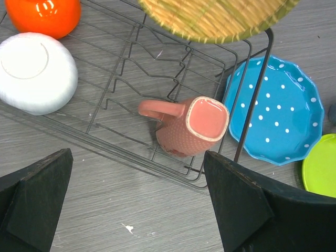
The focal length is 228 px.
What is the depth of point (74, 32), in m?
0.39
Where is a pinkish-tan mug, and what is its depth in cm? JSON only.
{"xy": [189, 126], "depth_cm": 25.6}
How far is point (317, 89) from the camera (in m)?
0.41
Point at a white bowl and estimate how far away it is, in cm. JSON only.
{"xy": [32, 73], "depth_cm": 28.1}
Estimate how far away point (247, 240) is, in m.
0.09
